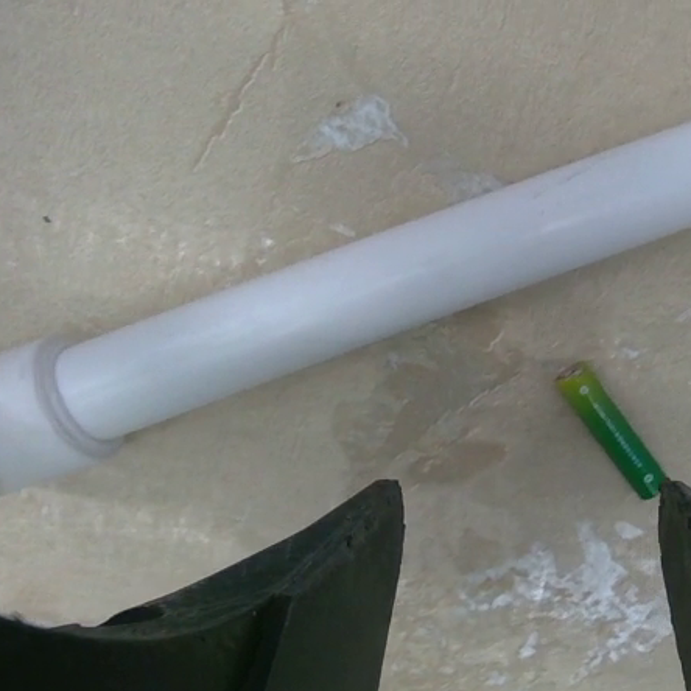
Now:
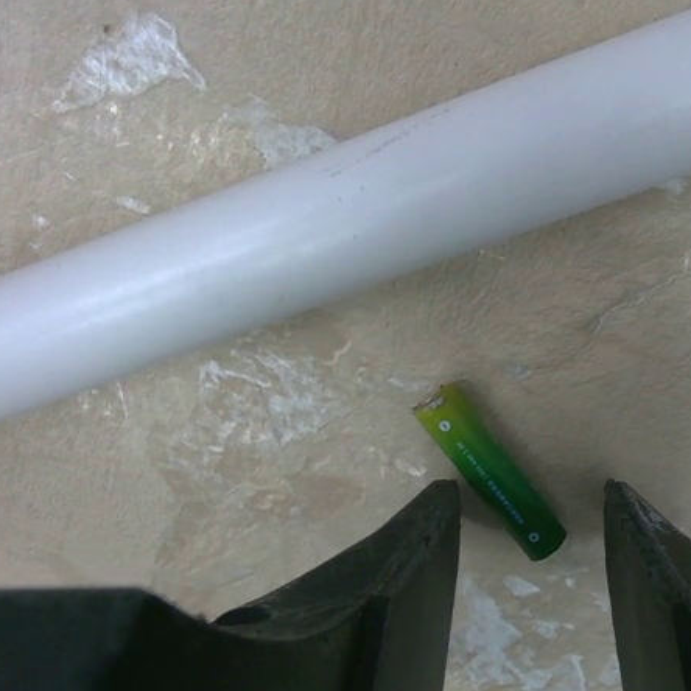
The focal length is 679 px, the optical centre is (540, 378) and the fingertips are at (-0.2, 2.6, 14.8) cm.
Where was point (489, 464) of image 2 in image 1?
[615, 421]
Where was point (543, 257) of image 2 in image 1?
[649, 267]
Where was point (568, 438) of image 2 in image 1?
[668, 404]
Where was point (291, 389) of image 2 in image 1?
[455, 372]
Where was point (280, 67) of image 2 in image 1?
[464, 132]
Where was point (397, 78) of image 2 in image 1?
[548, 141]
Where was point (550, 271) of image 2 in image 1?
[654, 277]
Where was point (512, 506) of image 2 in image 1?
[633, 453]
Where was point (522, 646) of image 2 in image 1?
[628, 584]
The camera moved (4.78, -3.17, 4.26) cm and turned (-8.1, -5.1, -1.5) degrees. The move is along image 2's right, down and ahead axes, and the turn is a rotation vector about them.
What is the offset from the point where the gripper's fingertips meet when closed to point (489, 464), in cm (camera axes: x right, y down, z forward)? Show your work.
Match in image 1: (615, 421)
Lens distortion: small
Without the rotation = (615, 421) rotated by (8.1, 5.1, 1.5) degrees = (677, 328)
Parallax in x = 677 - 489 = 188 px
Pixels from centre = 677 - 540 = 137 px
Depth = (focal length * move right - pixels from centre * move ahead) / parallax = (679 * 4.78 - 137 * 4.26) / 188 = (3245.62 - 583.62) / 188 = 2662 / 188 = 14.2 cm
Right of the camera = (x - centre x) * depth / focal length = (489 - 540) * 14.2 / 679 = -1.1 cm
Down from the camera = (y - centre y) * depth / focal length = (464 - 378) * 14.2 / 679 = 1.8 cm
From the fingertips = (right, down, depth) - fingertips = (-1.1, 1.8, 14.2) - (-0.2, 2.6, 14.8) = (-0.9, -0.8, -0.6) cm
Between the fingers? maybe
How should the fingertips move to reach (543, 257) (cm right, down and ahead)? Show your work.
Match in image 1: (649, 267)
Lens distortion: small
Without the rotation = (649, 267) rotated by (8.1, 5.1, 1.5) degrees = (721, 166)
Parallax in x = 721 - 543 = 178 px
Pixels from centre = 721 - 540 = 181 px
Depth = (focal length * move right - pixels from centre * move ahead) / parallax = (679 * 4.78 - 181 * 4.26) / 178 = (3245.62 - 771.06) / 178 = 2474.56 / 178 = 13.9 cm
Right of the camera = (x - centre x) * depth / focal length = (543 - 540) * 13.9 / 679 = 0.1 cm
Down from the camera = (y - centre y) * depth / focal length = (257 - 378) * 13.9 / 679 = -2.5 cm
From the fingertips = (right, down, depth) - fingertips = (0.1, -2.5, 13.9) - (-0.2, 2.6, 14.8) = (0.3, -5.1, -0.9) cm
Between the fingers? no
